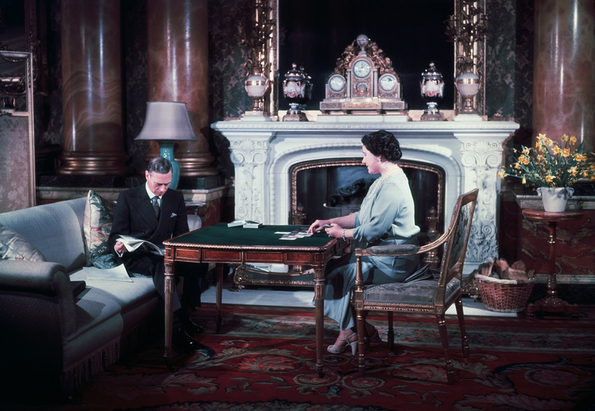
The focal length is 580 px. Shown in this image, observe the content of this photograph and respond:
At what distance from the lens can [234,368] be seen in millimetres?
3414

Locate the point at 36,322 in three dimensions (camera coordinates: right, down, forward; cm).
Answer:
(-131, 59, 292)

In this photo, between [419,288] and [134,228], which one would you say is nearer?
[419,288]

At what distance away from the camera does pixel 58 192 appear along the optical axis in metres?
5.62

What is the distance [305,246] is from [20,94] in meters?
3.11

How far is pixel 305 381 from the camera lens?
3.22 m

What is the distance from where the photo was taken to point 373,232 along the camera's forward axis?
134 inches

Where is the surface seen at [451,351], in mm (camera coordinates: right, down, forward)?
(973, 928, 3688)

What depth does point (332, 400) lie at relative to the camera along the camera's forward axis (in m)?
2.96

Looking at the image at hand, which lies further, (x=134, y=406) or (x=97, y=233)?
(x=97, y=233)

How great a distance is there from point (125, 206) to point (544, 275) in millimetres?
3563

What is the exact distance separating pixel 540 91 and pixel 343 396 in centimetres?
348

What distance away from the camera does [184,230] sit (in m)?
4.00

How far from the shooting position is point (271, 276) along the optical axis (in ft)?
18.1

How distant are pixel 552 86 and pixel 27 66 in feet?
14.4

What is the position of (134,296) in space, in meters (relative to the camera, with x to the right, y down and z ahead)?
(-1.00, 0.56, 3.58)

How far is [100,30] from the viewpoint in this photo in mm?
5602

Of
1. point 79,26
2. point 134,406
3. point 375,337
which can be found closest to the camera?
point 134,406

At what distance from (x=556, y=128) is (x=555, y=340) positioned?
6.59 feet

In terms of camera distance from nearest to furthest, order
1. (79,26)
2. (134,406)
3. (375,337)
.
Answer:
(134,406) < (375,337) < (79,26)

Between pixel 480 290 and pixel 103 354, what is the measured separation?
119 inches

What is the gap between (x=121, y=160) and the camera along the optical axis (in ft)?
19.1

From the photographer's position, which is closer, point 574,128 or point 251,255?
point 251,255
